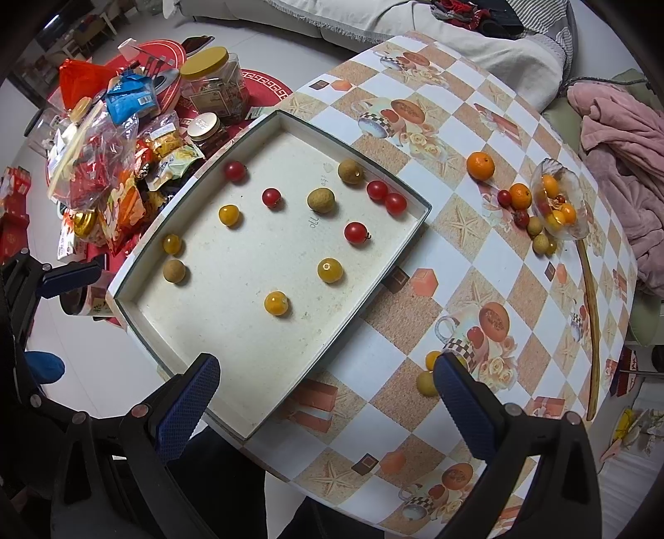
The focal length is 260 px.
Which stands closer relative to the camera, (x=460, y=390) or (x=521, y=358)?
(x=460, y=390)

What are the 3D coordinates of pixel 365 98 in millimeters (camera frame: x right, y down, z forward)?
(56, -259, 287)

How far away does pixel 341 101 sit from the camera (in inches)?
11.24

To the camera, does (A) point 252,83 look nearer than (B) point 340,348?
No

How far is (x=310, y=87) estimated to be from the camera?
0.291 m

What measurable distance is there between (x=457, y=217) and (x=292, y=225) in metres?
0.190

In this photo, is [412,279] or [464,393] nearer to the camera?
[464,393]

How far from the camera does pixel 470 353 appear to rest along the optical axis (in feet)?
0.802

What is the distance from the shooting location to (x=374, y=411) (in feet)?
0.779

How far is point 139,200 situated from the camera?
0.339 m

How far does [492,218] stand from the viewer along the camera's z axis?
0.266m

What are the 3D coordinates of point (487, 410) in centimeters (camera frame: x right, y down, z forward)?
(5.5, 4.3, 6.6)

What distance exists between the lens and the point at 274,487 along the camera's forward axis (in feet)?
2.403

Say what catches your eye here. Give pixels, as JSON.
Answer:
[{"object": "glass bowl", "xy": [558, 203]}, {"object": "shallow white tray", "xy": [386, 274]}, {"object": "long wooden stick", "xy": [594, 323]}]

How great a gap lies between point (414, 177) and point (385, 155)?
45 millimetres

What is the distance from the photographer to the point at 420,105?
11.32 inches

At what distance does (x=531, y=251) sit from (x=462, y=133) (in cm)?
19.2

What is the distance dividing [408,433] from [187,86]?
2.268ft
